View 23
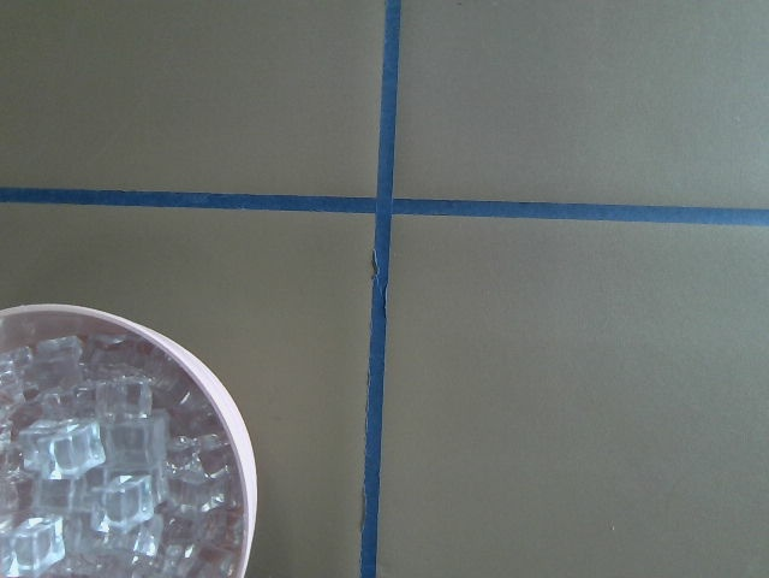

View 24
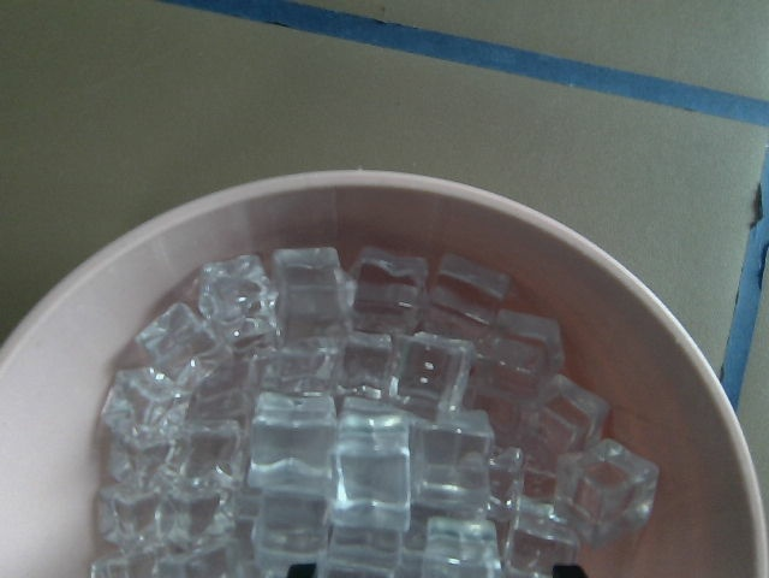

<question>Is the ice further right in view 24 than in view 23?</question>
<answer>Yes.</answer>
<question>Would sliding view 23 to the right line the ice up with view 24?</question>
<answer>Yes.</answer>
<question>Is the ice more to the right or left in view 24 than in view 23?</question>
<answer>Right.</answer>
